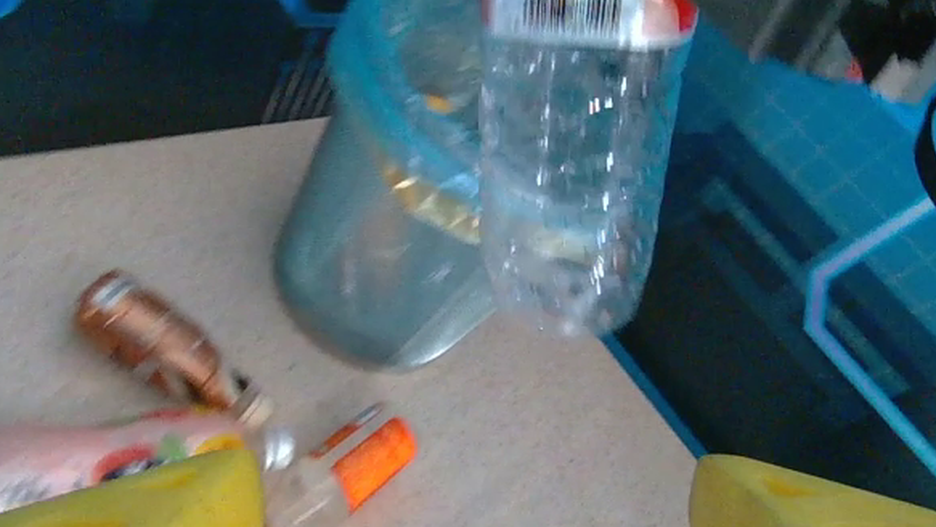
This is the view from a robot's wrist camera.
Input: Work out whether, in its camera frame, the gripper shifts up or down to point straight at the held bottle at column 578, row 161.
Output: up
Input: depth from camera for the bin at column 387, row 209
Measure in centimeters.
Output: ~46.0 cm
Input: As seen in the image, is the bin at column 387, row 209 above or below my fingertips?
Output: above
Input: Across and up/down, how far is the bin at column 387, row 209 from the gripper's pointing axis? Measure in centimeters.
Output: 6.5 cm to the left / 10.6 cm down
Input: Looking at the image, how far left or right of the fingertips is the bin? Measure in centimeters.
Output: 6.5 cm to the left
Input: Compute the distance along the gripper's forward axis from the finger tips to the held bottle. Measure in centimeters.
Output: ~11.9 cm
